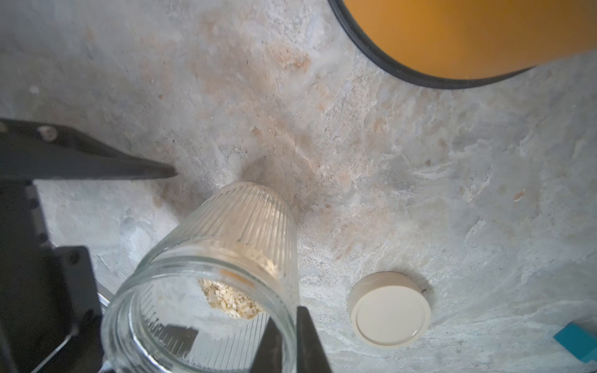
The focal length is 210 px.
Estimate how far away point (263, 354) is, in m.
0.067
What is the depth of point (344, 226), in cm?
21.4
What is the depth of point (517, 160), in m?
0.186
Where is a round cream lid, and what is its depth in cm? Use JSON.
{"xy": [388, 306], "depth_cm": 21.8}
